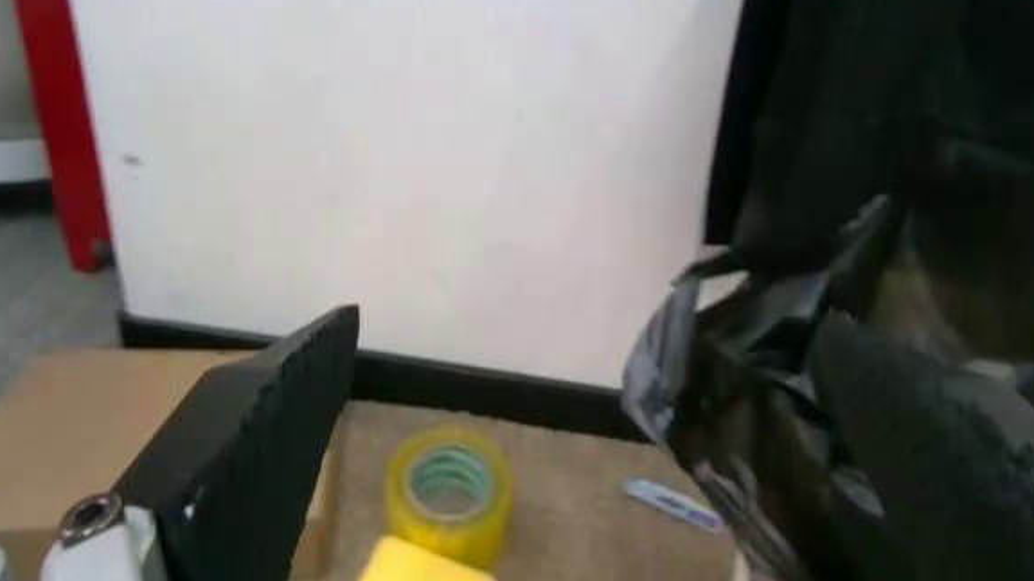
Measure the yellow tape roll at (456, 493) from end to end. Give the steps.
Real size ≈ 12.4 cm
Edge pixels: (386, 467), (507, 512)
Apparent size = √((507 − 386)² + (512 − 467)²) = 129 px
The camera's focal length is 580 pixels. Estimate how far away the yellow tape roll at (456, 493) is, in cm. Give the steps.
Distance from the camera = focal length × real size / apparent size = 580 × 12.4 / 129 = 55.8 cm
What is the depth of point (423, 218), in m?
0.615
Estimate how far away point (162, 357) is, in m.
0.596
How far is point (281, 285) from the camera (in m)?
0.646
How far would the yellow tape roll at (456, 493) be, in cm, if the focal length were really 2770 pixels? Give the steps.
Distance from the camera = focal length × real size / apparent size = 2770 × 12.4 / 129 = 266.3 cm
